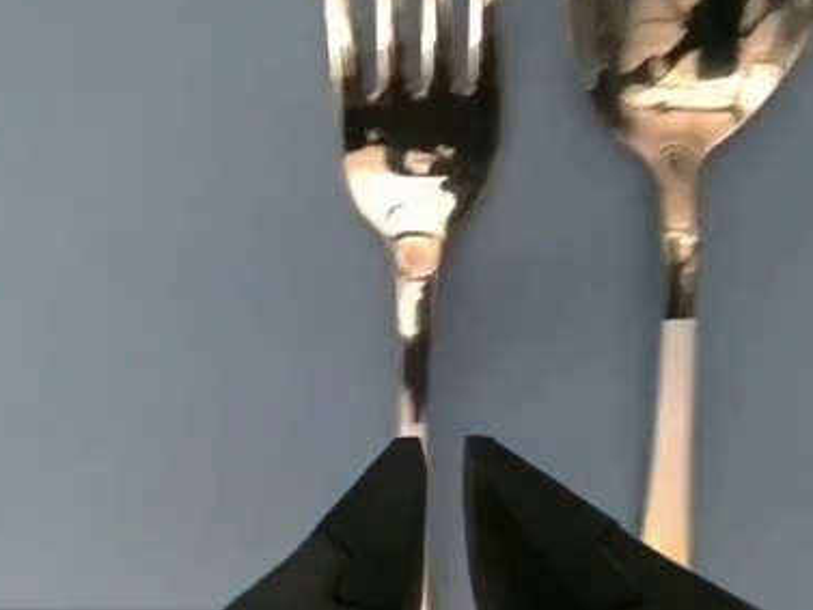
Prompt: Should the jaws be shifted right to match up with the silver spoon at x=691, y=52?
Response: Yes.

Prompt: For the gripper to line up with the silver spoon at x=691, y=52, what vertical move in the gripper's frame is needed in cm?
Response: 6.0 centimetres up.

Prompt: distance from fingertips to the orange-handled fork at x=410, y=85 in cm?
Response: Approx. 5.9 centimetres.

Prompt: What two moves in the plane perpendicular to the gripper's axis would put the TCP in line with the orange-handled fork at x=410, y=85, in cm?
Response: 0.7 centimetres left; 5.5 centimetres up.

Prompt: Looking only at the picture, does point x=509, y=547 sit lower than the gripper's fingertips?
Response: Yes.

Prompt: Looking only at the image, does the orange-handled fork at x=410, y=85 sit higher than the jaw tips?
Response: Yes.

